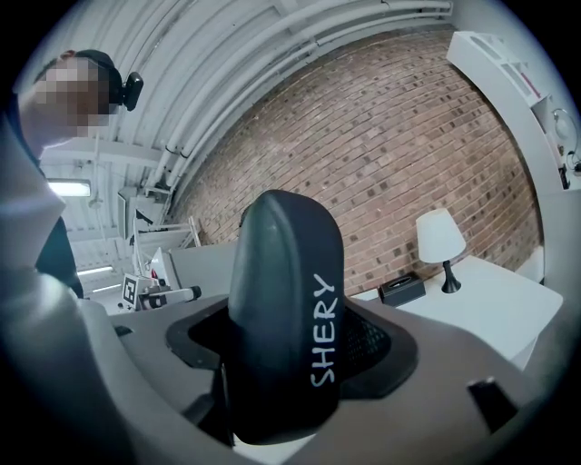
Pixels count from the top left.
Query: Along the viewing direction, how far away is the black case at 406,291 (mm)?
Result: 509
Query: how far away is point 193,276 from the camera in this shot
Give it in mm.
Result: 679
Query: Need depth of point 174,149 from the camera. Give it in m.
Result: 1.00
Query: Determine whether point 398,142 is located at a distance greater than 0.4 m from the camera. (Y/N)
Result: Y.
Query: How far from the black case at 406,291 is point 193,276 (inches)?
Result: 45
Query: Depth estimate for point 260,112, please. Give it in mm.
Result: 974
